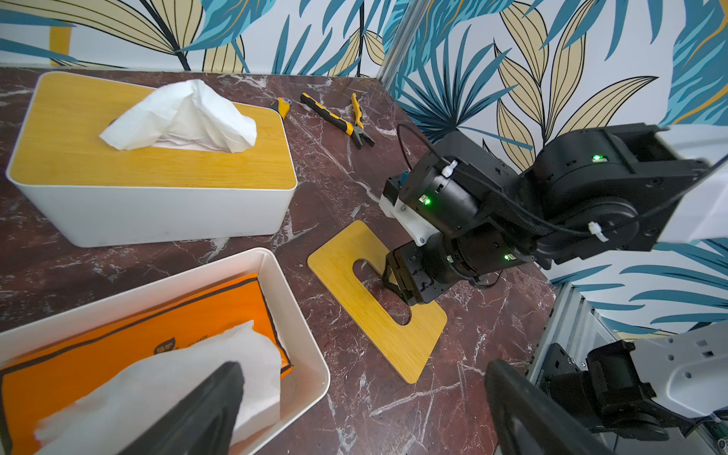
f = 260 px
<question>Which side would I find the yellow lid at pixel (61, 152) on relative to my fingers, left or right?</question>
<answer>left</answer>
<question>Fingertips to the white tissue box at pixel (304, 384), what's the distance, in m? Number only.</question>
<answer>0.146</answer>
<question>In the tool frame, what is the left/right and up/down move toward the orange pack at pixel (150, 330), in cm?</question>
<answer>15.4 left; 5.8 down</answer>
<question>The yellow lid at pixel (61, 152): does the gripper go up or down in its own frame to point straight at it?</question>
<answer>up</answer>
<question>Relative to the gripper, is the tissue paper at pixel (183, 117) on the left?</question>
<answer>Yes.</answer>
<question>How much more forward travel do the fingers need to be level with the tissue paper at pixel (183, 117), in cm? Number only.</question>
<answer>17.8</answer>
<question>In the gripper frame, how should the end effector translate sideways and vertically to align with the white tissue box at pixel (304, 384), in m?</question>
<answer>0.049 left; 0.118 down</answer>
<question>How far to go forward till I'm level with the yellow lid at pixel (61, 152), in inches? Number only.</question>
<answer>5.7</answer>
